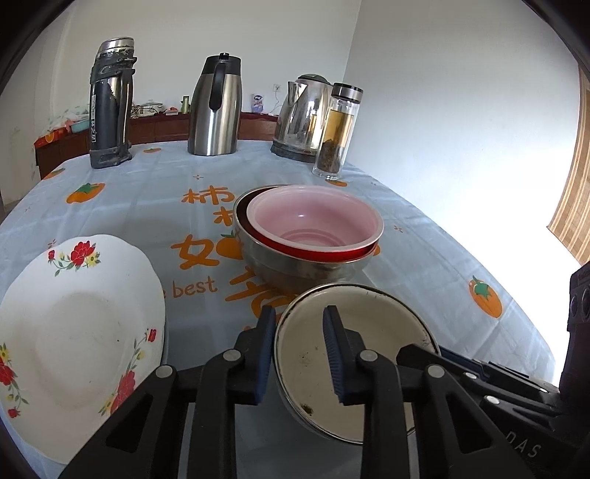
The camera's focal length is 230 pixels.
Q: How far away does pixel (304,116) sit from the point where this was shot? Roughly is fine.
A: Roughly 20in.
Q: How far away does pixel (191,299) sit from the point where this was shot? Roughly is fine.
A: Roughly 7in.
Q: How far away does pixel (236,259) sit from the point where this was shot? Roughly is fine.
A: Roughly 9in.
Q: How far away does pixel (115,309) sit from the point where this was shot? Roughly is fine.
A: Roughly 5in.
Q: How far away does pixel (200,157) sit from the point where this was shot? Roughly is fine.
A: Roughly 18in.
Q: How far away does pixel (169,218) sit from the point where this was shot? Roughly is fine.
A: Roughly 10in.
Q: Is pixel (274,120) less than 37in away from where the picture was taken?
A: No.
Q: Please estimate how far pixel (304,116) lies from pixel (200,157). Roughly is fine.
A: Roughly 11in.
